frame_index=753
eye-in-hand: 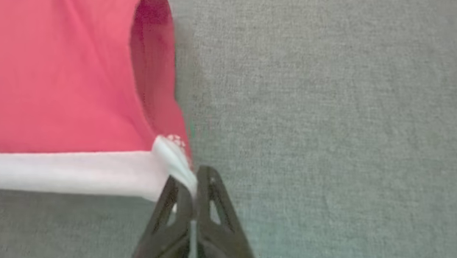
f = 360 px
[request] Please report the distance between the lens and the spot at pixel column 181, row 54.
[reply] 20.1 cm
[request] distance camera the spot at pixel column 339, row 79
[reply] 19.7 cm
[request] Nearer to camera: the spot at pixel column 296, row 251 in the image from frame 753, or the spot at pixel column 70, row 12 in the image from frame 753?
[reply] The spot at pixel column 296, row 251 in the image from frame 753
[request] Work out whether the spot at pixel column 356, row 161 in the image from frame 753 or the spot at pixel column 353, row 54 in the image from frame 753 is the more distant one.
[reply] The spot at pixel column 353, row 54 in the image from frame 753
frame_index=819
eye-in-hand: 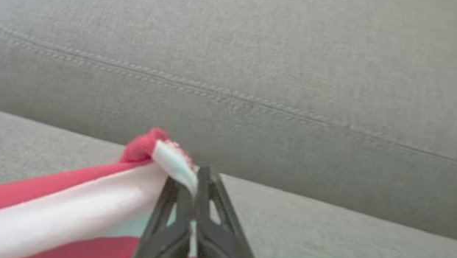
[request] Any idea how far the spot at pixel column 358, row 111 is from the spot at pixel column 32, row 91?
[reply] 29.0 cm
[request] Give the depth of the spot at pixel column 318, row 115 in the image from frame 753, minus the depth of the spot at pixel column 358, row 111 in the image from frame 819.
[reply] -12.5 cm
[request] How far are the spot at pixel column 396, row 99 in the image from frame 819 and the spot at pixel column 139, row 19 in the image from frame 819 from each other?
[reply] 23.2 cm
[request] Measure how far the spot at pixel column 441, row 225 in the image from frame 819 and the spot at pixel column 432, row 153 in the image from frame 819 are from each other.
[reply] 6.8 cm
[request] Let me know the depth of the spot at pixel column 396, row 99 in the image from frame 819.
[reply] 31.9 cm
